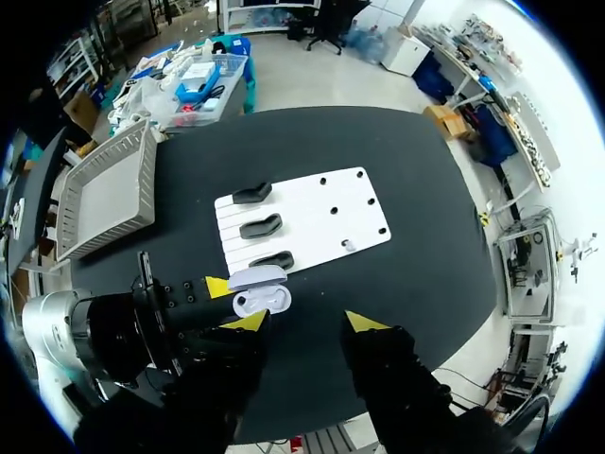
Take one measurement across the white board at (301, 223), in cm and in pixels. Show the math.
True span ≈ 16.1 cm
Edges: (290, 179), (313, 266)
Span in pixels = sqrt((313 - 290)^2 + (266 - 179)^2) = 90 px
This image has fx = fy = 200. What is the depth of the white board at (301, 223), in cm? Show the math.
Depth = focal length * true span / span in pixels = 200 * 16.1 / 90 = 35.8 cm
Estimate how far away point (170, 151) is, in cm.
34.1
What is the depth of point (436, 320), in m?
0.352
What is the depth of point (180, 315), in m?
0.283
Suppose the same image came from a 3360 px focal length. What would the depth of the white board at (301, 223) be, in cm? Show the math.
Depth = focal length * true span / span in pixels = 3360 * 16.1 / 90 = 601.1 cm
